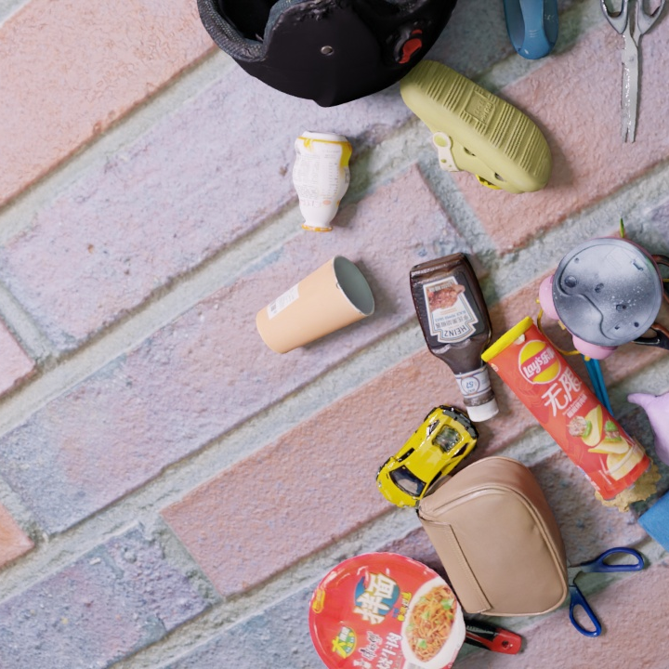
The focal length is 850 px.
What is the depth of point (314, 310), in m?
0.95
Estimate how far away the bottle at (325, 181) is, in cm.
95.0
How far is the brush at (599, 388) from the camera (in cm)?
99.9
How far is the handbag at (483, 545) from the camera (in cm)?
101.3
